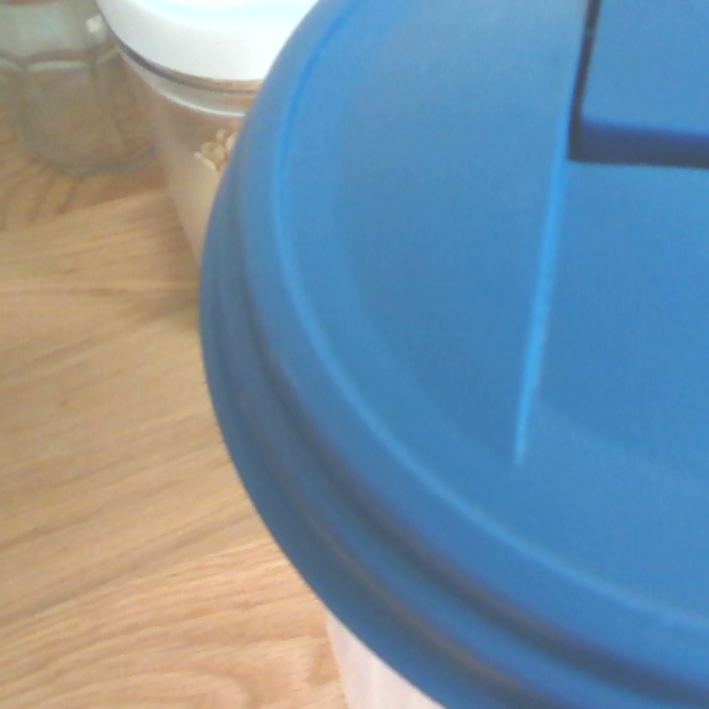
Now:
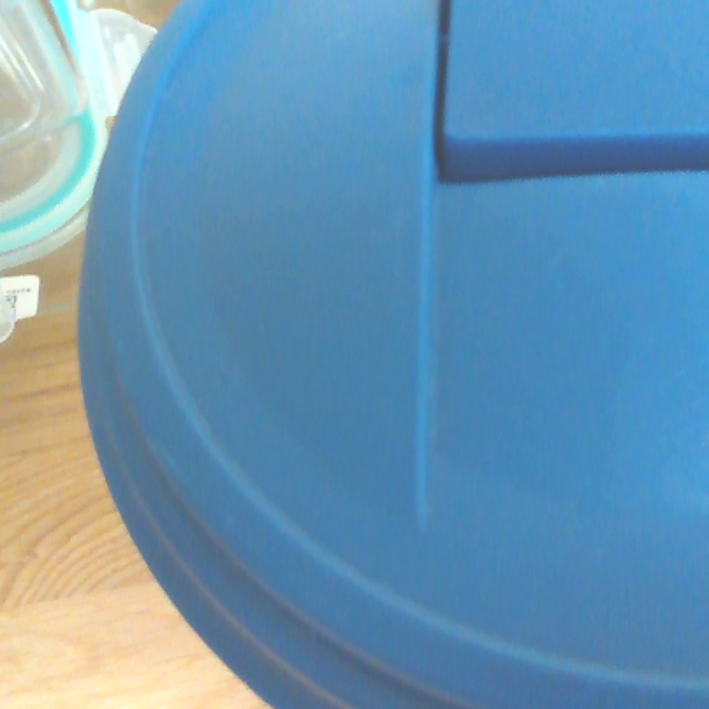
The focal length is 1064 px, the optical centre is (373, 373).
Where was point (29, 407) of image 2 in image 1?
out of view
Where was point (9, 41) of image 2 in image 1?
out of view
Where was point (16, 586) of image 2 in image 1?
out of view
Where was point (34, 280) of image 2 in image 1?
out of view
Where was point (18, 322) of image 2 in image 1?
out of view
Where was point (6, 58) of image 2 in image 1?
out of view
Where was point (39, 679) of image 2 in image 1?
out of view
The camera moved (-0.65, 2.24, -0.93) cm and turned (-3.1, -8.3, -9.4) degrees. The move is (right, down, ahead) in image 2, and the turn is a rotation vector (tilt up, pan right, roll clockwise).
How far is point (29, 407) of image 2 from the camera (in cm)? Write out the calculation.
Match in image 1: out of view, so can't triangulate
Depth by eye ≈ 35.1 cm
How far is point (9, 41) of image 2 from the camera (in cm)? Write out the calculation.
Match in image 1: out of view, so can't triangulate
Depth by eye ≈ 33.0 cm
